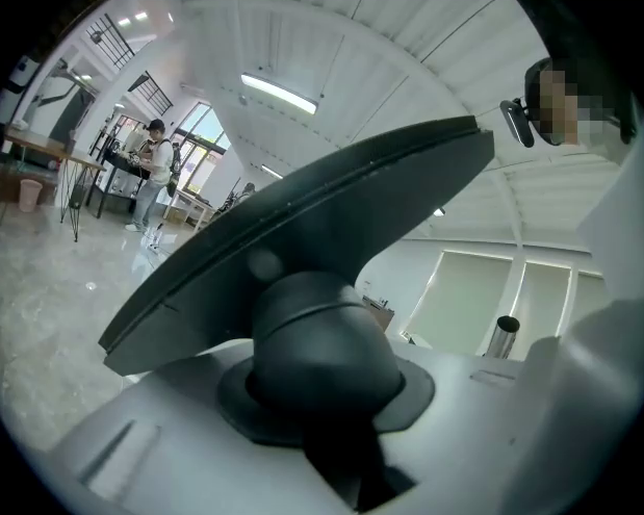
<question>How far from the camera would you say the spot at pixel (436, 278) is?</question>
<answer>around 2.86 metres</answer>
<question>Work out how far the spot at pixel (453, 238) is from the camera's viewpoint.</question>
<answer>around 2.63 metres</answer>
<question>Depth estimate for the spot at pixel (391, 326), please.</question>
<answer>around 3.19 metres</answer>
<question>the spot at pixel (279, 156) or the spot at pixel (415, 328) nearer to camera</question>
<answer>the spot at pixel (415, 328)</answer>
